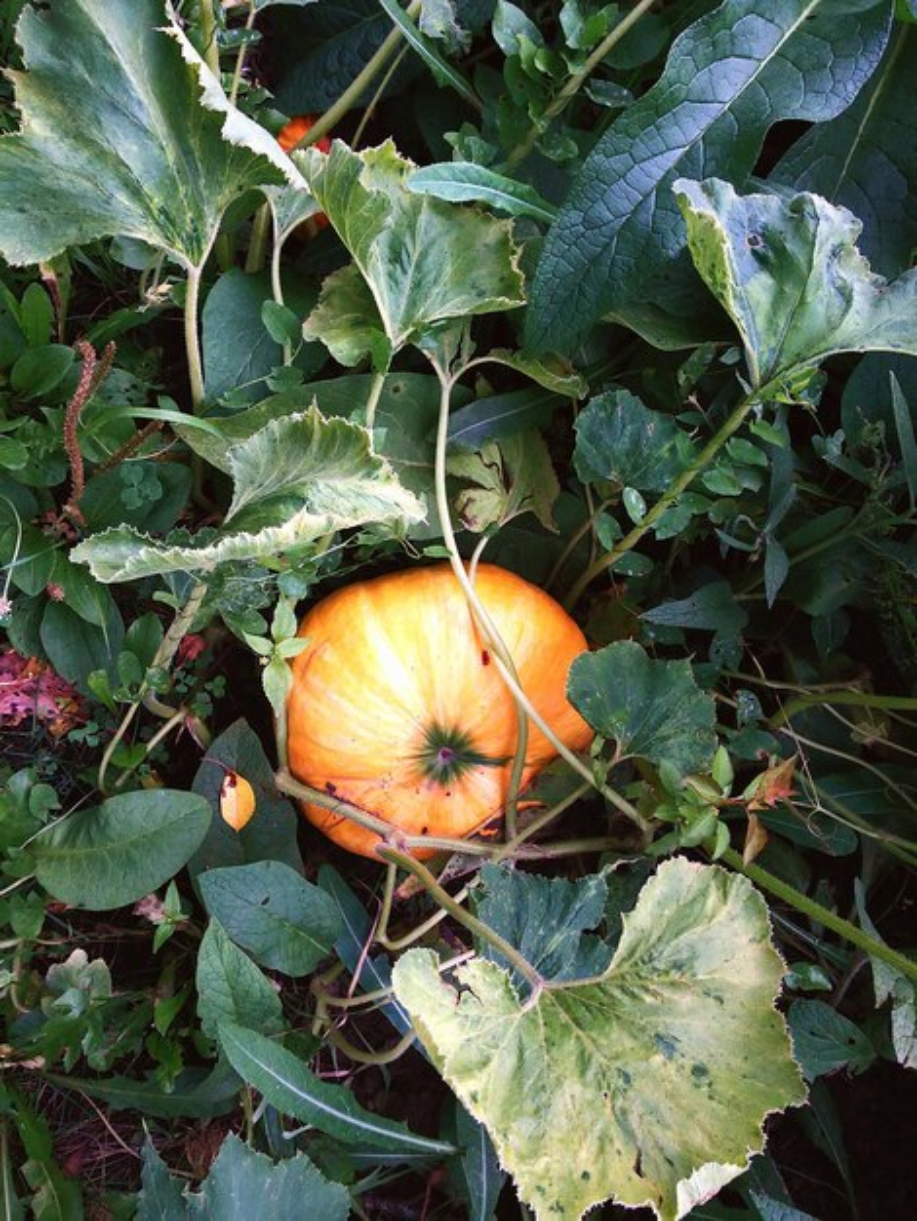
The z-distance from the camera to the large green leaf at pixel <270, 500> is 129 centimeters.
In reality, the orange pumpkin at pixel <424, 701> is 24 centimeters wide.
For the thin stem at pixel <664, 500>, the width is 1 centimeter.
The z-distance from the camera to the thin stem at pixel <664, 500> is 138 centimeters.
